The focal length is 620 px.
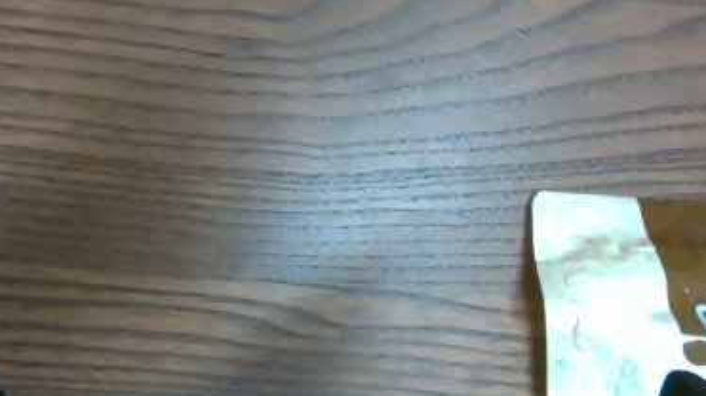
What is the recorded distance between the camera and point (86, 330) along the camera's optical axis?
213mm

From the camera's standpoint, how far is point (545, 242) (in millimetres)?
239

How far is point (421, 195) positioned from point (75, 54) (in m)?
0.136

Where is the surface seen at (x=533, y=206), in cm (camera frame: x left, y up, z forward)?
(-6.8, -0.3, 24.0)

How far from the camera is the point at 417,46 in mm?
236

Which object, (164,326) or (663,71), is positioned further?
(663,71)

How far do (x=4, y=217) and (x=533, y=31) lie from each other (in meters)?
0.208

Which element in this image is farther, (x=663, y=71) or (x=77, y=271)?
(x=663, y=71)

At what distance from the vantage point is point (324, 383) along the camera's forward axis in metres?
0.225

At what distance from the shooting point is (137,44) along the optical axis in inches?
8.66

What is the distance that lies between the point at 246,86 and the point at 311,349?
0.099m

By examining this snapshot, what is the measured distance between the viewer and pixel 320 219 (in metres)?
0.227

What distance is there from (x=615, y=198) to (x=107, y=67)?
19.8 centimetres

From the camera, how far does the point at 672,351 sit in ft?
0.758

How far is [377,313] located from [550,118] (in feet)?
0.329

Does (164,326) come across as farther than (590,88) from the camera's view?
No

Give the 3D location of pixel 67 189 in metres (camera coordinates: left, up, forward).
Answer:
(0.101, 0.003, 0.214)

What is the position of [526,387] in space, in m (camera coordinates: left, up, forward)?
(-0.065, -0.071, 0.236)

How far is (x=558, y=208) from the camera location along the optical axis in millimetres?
241

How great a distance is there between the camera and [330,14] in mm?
231

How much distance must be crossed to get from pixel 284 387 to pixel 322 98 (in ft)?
0.349
